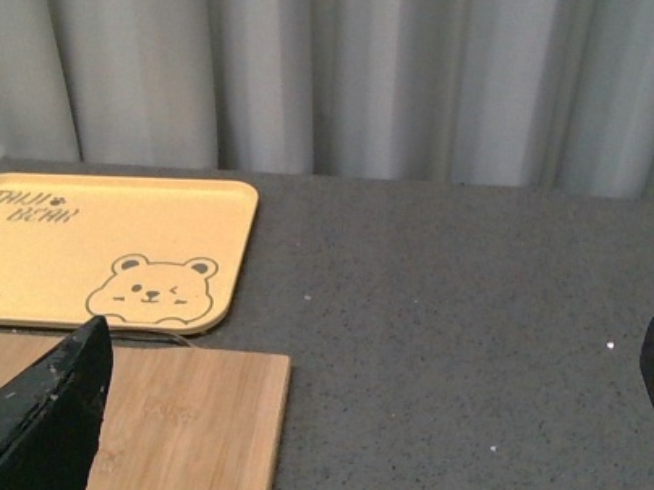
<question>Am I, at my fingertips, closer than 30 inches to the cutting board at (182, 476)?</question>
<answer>yes</answer>
